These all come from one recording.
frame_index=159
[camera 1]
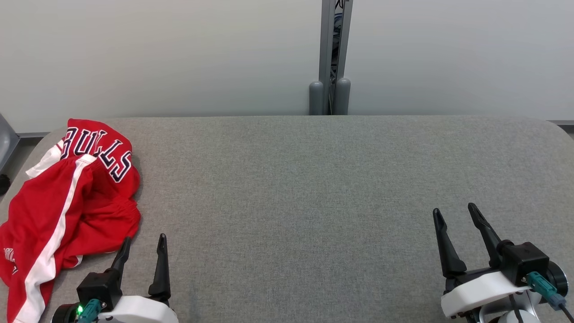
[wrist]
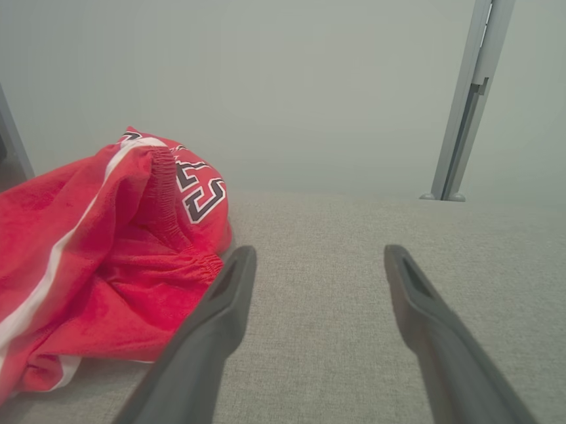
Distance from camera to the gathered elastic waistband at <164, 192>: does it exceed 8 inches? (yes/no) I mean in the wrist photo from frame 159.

Yes

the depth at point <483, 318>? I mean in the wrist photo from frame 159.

8.8 inches

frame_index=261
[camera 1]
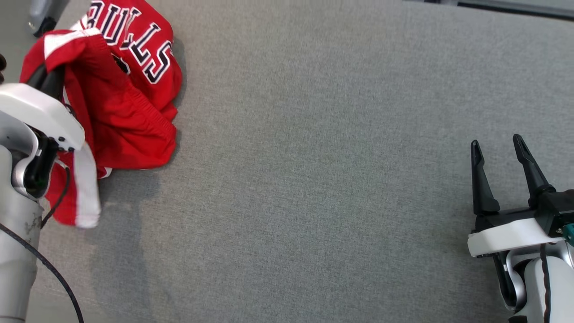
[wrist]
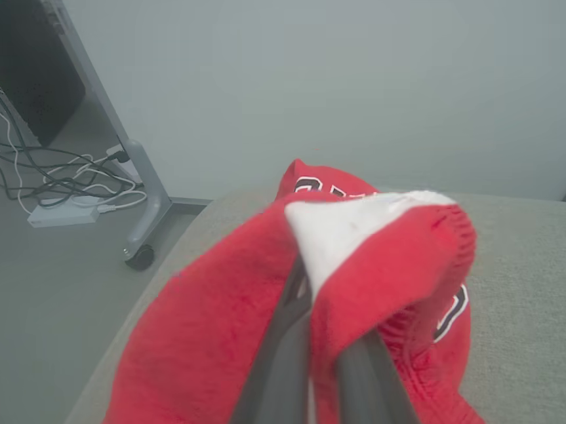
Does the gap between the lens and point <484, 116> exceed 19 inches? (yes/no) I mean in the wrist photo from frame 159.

Yes

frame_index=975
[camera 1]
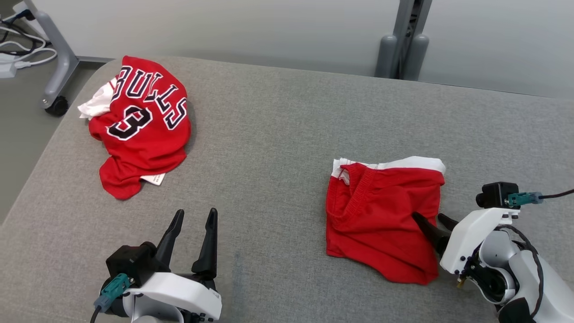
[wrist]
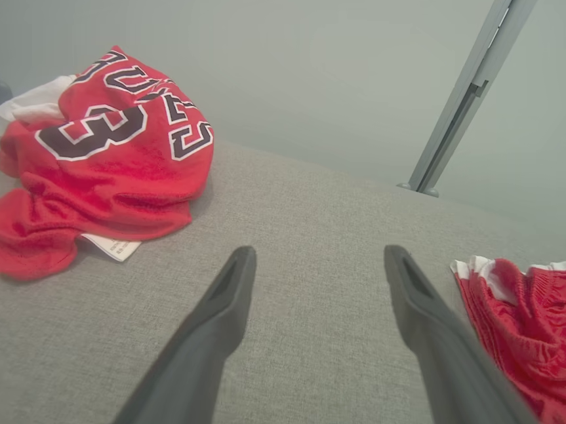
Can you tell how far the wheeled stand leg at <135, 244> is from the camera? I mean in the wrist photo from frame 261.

31.4 inches

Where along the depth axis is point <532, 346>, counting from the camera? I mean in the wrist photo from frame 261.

7.7 inches

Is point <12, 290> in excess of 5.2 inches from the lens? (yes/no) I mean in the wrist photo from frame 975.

Yes

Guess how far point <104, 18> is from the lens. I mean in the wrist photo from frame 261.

23.3 inches

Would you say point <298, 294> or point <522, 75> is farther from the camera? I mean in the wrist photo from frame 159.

Point <522, 75>

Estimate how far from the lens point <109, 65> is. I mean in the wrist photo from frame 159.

27.7 inches

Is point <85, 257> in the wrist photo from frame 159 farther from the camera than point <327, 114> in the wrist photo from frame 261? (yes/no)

No

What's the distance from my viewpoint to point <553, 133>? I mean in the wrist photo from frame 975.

25.3 inches

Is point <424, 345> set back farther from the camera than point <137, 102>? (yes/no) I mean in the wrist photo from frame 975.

No

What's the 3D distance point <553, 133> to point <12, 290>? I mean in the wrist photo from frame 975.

35.7 inches

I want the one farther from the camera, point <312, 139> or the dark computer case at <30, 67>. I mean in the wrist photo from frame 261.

The dark computer case at <30, 67>

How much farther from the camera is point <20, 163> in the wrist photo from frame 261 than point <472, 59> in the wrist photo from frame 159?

27.7 inches

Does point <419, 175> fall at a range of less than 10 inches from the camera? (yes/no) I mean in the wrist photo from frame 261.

No

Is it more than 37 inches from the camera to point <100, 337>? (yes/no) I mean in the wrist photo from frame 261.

No

